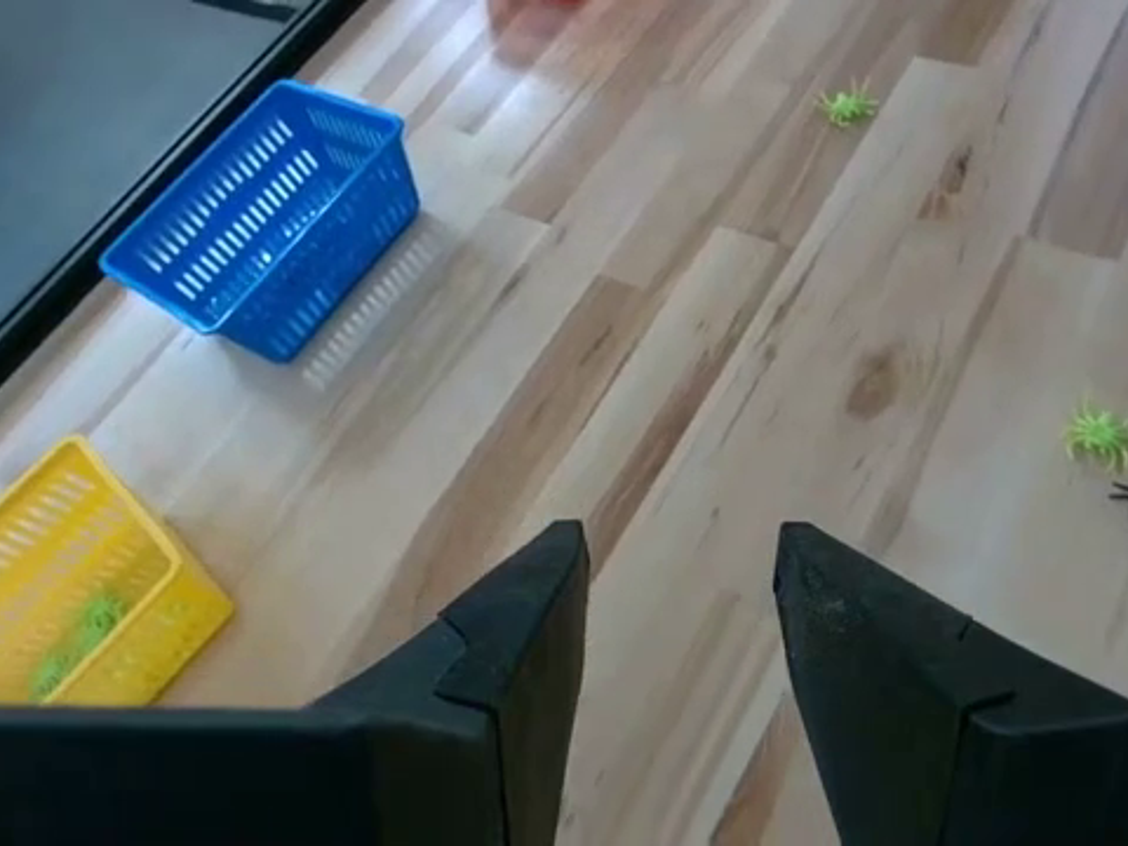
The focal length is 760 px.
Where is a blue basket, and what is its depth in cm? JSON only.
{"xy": [257, 238], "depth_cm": 46.7}
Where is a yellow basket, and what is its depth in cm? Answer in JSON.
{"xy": [64, 544], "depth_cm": 36.6}
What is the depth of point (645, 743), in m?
0.285
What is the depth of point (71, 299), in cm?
48.8
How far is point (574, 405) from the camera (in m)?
0.362
